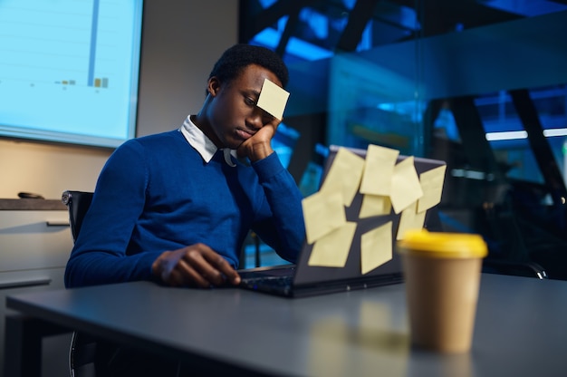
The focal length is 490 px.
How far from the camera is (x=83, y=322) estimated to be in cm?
58

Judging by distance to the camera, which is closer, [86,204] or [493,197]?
[86,204]

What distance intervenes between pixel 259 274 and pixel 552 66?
175cm

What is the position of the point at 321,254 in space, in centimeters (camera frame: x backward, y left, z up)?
(-73, -6, -10)

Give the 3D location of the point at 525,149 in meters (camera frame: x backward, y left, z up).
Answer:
(-2.13, -1.05, 0.17)

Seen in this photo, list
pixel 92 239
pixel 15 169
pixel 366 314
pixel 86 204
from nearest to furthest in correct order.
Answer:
pixel 366 314 → pixel 92 239 → pixel 86 204 → pixel 15 169

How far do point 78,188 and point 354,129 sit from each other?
1.50 metres

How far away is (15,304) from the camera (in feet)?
2.22

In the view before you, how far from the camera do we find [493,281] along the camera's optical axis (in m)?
1.04

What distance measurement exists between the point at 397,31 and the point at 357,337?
2.32 m

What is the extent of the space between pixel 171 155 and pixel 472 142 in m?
1.53

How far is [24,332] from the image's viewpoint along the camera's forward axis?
0.65 metres

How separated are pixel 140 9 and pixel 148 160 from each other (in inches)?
68.1

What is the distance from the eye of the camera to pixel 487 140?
2.23 m

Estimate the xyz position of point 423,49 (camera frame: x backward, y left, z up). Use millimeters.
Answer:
(-2467, -700, 695)

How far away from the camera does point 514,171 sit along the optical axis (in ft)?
7.02

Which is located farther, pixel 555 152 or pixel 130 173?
pixel 555 152

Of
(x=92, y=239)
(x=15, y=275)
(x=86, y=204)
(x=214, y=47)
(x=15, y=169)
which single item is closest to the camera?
(x=92, y=239)

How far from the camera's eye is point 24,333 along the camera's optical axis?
65 centimetres

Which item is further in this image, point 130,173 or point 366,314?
point 130,173

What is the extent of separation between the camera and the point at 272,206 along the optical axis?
1.30 meters

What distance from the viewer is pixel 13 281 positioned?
189cm

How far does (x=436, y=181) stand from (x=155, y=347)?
0.59 meters
